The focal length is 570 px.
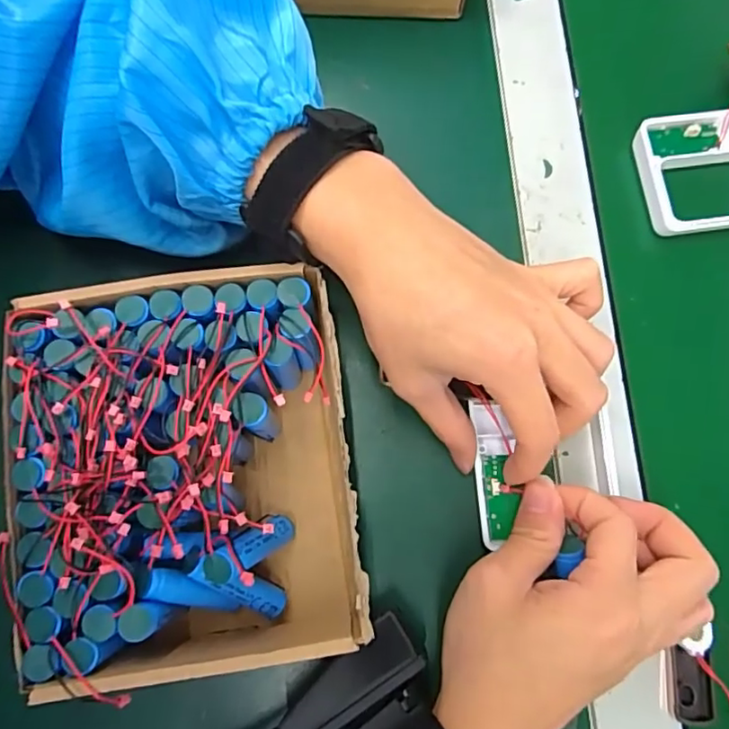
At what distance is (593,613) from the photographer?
0.677ft

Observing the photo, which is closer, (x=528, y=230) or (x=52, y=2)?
(x=52, y=2)

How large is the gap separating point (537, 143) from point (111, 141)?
0.224m

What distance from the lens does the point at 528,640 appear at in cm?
20.8

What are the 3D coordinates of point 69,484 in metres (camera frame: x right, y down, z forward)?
(-0.119, 0.049, 0.225)

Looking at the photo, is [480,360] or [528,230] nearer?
[480,360]

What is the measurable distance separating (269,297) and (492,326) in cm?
9.7

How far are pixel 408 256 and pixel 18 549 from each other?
195 mm

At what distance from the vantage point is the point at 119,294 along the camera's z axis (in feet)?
0.815

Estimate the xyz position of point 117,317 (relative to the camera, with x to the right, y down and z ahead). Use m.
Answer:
(-0.107, -0.020, 0.247)

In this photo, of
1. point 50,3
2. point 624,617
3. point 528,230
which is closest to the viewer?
point 624,617

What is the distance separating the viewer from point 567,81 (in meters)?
0.347

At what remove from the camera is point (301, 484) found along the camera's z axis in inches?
11.02

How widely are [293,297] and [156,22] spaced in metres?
0.107

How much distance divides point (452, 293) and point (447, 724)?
16.5 cm

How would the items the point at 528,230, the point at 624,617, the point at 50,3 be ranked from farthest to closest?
the point at 528,230 → the point at 50,3 → the point at 624,617

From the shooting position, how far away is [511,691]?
0.669 ft

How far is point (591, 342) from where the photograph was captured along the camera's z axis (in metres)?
0.247

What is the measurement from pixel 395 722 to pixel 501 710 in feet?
0.152

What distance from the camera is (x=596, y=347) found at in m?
0.248

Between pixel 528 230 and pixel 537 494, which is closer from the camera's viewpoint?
pixel 537 494

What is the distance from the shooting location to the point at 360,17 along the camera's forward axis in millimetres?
350

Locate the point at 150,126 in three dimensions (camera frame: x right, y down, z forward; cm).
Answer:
(-7.9, -8.7, 21.5)
